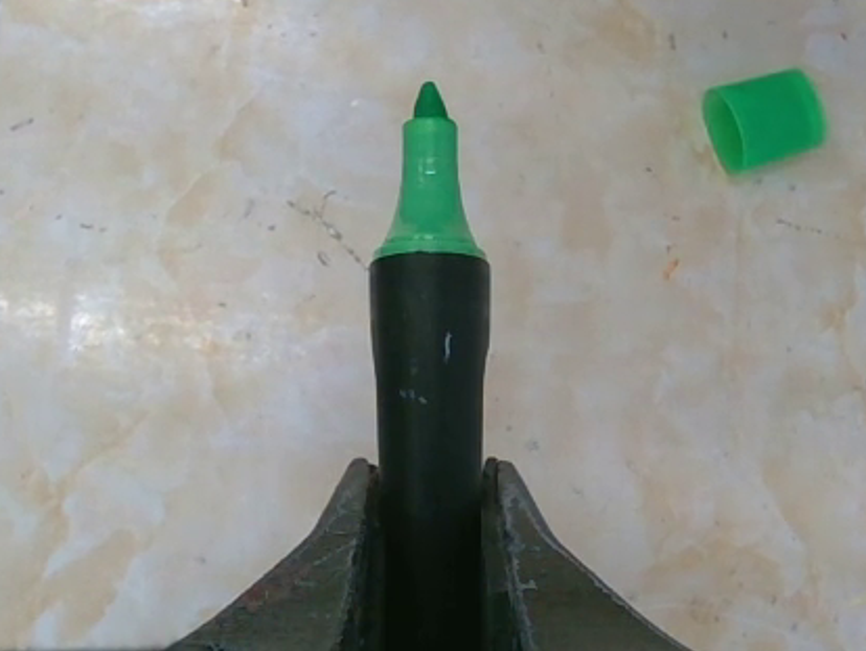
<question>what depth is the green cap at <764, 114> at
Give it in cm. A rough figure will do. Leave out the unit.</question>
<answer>27</answer>
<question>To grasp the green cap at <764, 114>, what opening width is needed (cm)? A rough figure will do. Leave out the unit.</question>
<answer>3</answer>
